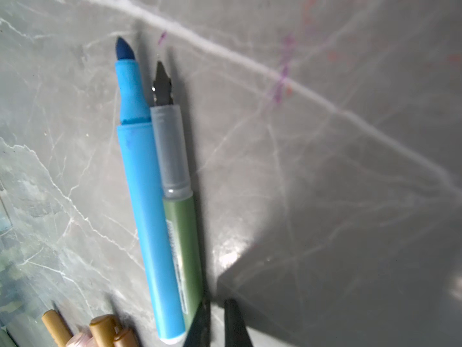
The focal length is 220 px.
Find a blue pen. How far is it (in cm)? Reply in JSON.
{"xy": [136, 139], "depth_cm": 7.7}
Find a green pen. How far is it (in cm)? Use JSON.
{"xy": [166, 117], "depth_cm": 7.3}
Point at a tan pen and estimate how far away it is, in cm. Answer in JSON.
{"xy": [125, 342], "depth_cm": 14.3}
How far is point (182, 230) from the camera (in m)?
0.083
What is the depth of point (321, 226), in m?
0.066
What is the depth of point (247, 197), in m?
0.075
